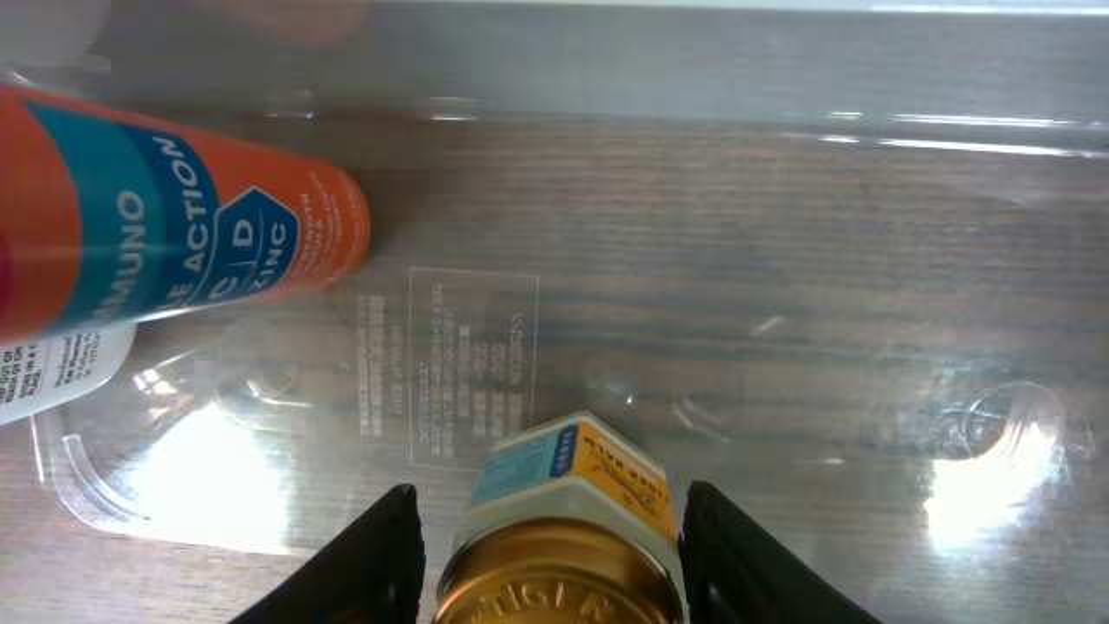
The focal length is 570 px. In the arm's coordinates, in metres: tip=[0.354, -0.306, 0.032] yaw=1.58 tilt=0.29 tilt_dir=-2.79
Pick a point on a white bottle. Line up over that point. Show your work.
White bottle: pixel (59, 366)
Spot straight below the gripper: (551, 512)
Gap right in the picture ≈ -0.103 m
Gap up in the picture ≈ 0.018 m
Picture right, in the arm's axes = (cos(yaw), sin(yaw)) = (cos(1.58), sin(1.58)) = (-0.009, 1.000)
Picture up, in the arm's axes = (-sin(yaw), cos(yaw)) = (-1.000, -0.009)
Move = gap right * picture right + gap up * picture up = -0.103 * (-0.009, 1.000) + 0.018 * (-1.000, -0.009) = (-0.017, -0.103) m
Goal = tip + move = (0.354, -0.306) + (-0.017, -0.103) = (0.337, -0.409) m
Length of the move = sqrt((-0.017)^2 + (-0.103)^2) = 0.104 m
Lined up before the move (within 0.02 m)? 0.104 >= 0.02, so no
